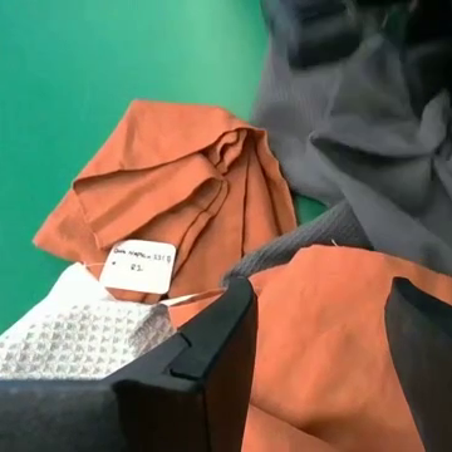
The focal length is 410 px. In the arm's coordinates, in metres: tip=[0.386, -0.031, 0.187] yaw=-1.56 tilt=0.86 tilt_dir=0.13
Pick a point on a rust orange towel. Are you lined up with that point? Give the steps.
Rust orange towel: pixel (342, 313)
Where the gripper would land if lowered straight down: (332, 363)
Error right in the image ≈ 0.006 m
Error up in the image ≈ 0.021 m
Image right, in the arm's axes = (cos(yaw), sin(yaw)) = (cos(-1.56), sin(-1.56)) = (0.011, -1.000)
Image up, in the arm's axes = (-sin(yaw), cos(yaw)) = (1.000, 0.011)
Move = error right × image right + error up × image up = 0.006 × (0.011, -1.000) + 0.021 × (1.000, 0.011) = (0.021, -0.006) m
Goal = tip + move = (0.386, -0.031) + (0.021, -0.006) = (0.407, -0.037) m
Length of the move = √(0.021² + (-0.006)²) = 0.022 m
Lined up (within 0.02 m)? 0.022 ≥ 0.02, so no
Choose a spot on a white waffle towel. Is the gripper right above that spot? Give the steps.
White waffle towel: pixel (65, 339)
Where the gripper would land if lowered straight down: (332, 363)
Error right in the image ≈ -0.172 m
Error up in the image ≈ 0.029 m
Image right, in the arm's axes = (cos(yaw), sin(yaw)) = (cos(-1.56), sin(-1.56)) = (0.011, -1.000)
Image up, in the arm's axes = (-sin(yaw), cos(yaw)) = (1.000, 0.011)
Move = error right × image right + error up × image up = -0.172 × (0.011, -1.000) + 0.029 × (1.000, 0.011) = (0.027, 0.172) m
Goal = tip + move = (0.386, -0.031) + (0.027, 0.172) = (0.413, 0.141) m
Length of the move = √(0.027² + 0.172²) = 0.174 m
Lined up (within 0.02 m)? 0.174 ≥ 0.02, so no
